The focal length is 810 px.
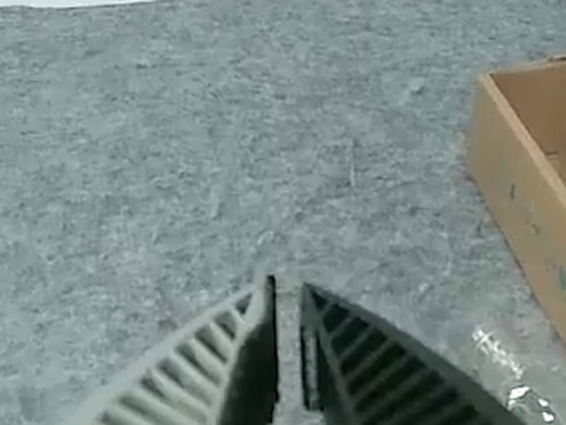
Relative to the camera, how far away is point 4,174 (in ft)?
1.22

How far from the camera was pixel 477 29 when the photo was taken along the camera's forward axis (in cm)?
44.6

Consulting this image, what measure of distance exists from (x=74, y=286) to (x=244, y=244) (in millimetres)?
66

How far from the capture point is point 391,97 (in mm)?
402

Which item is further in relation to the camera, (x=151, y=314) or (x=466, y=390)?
(x=151, y=314)

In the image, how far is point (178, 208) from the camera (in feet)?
1.15

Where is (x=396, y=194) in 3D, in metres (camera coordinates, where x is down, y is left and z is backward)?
(-0.008, -0.049, -0.349)

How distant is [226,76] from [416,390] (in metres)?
0.34

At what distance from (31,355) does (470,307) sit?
158mm

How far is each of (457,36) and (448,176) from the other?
0.401ft

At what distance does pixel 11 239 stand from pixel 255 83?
143mm

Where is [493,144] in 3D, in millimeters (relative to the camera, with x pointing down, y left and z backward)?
(-27, -85, -318)

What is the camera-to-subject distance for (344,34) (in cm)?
44.8

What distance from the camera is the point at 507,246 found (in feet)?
1.06

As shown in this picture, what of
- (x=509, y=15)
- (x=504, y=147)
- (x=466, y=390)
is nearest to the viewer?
(x=466, y=390)

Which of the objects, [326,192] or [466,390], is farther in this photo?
[326,192]

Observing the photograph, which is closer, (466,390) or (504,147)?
(466,390)

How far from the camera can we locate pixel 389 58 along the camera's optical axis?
1.403 feet

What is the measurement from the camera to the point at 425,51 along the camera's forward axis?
43.2 cm

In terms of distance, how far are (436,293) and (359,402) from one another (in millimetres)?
209

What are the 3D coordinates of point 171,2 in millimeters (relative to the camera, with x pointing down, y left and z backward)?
(-124, 66, -481)

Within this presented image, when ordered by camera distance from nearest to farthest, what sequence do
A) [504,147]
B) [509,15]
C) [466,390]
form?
[466,390] < [504,147] < [509,15]

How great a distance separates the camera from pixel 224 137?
385 millimetres
